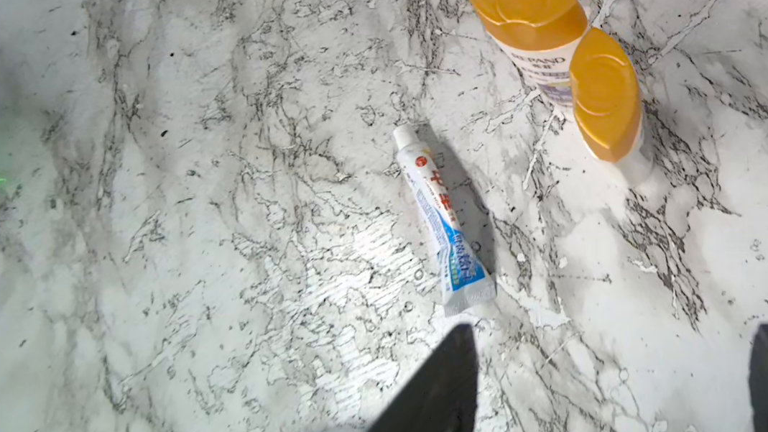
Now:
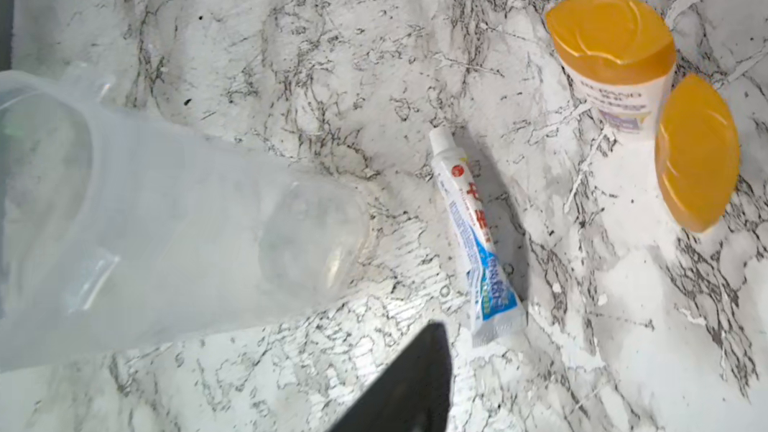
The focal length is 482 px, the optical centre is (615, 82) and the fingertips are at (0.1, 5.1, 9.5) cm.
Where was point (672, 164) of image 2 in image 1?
[583, 105]
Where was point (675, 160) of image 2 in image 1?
[584, 101]
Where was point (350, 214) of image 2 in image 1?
[326, 216]
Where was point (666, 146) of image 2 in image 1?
[578, 90]
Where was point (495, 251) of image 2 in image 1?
[461, 230]
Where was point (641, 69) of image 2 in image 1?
[555, 32]
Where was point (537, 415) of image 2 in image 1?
[510, 374]
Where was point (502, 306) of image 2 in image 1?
[470, 277]
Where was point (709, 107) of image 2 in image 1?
[607, 52]
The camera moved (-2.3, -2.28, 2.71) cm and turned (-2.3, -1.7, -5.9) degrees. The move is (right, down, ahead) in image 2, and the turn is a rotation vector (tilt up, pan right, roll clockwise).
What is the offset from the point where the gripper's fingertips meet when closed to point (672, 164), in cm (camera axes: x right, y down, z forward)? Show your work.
Match in image 1: (583, 105)
Lens distortion: small
Corrected for the turn = (583, 105) rotated by (2.3, 1.7, 5.9) degrees = (596, 83)
Shift in y = 83 - 164 = -81 px
Pixels from centre = 83 - 82 = 1 px
Depth = (focal length * move down - pixels from centre * move ahead) / shift = (482 * (-2.28) - 1 * 2.71) / (-81) = (-1098.96 - 2.71) / (-81) = -1101.67 / (-81) = 13.6 cm
Right of the camera = (x - centre x) * depth / focal length = (672 - 615) * 13.6 / 482 = 1.6 cm
Down from the camera = (y - centre y) * depth / focal length = (164 - 82) * 13.6 / 482 = 2.3 cm
From the fingertips = (right, down, depth) - fingertips = (1.6, 2.3, 13.6) - (0.1, 5.1, 9.5) = (1.5, -2.8, 4.1) cm
Is that point where the fingertips would close? no
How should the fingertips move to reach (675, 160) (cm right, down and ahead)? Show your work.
Match in image 1: (584, 101)
Lens distortion: small
Corrected for the turn = (584, 101) rotated by (2.3, 1.7, 5.9) degrees = (598, 79)
Shift in y = 79 - 160 = -81 px
Pixels from centre = 79 - 82 = -3 px
Depth = (focal length * move down - pixels from centre * move ahead) / shift = (482 * (-2.28) - (-3) * 2.71) / (-81) = (-1098.96 - (-8.13)) / (-81) = -1090.83 / (-81) = 13.5 cm
Right of the camera: about 1.7 cm
Down from the camera: about 2.0 cm
From the fingertips = (right, down, depth) - fingertips = (1.7, 2.0, 13.5) - (0.1, 5.1, 9.5) = (1.6, -3.1, 4.0) cm
Is that point where the fingertips would close? no
